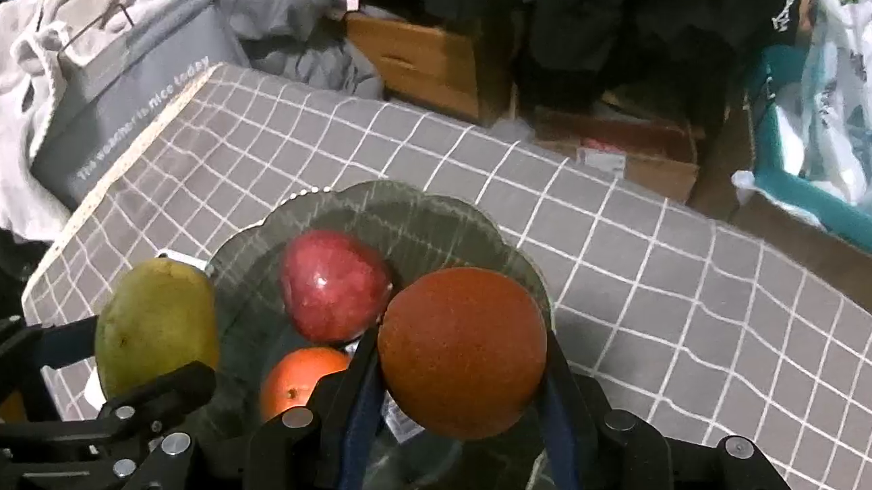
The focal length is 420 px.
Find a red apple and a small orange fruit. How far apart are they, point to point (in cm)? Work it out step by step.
Red apple: at (334, 280), depth ≈ 21.8 cm
Small orange fruit: at (290, 383), depth ≈ 19.3 cm
Difference in the image plane ≈ 5.6 cm
Depth difference = 21.8 − 19.3 = 2.5 cm
Total distance = √(difference in the image plane² + depth difference²) = √(5.6² + 2.5²) = 6.1 cm
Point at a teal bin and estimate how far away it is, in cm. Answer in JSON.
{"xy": [780, 64], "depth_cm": 37.9}
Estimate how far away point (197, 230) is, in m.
0.326
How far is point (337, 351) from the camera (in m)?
0.224
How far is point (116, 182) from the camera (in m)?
0.352
